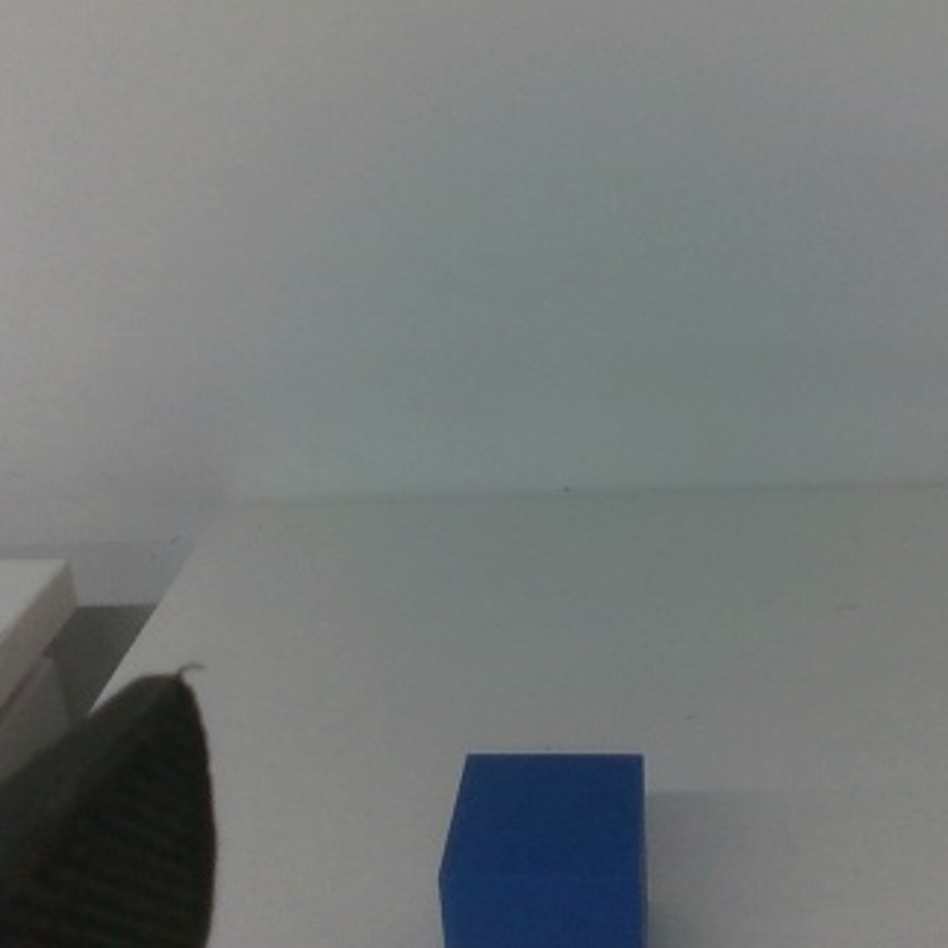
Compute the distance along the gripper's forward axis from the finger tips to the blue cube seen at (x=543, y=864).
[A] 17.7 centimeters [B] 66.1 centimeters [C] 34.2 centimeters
A
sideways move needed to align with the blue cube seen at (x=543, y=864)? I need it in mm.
Left by 12 millimeters.
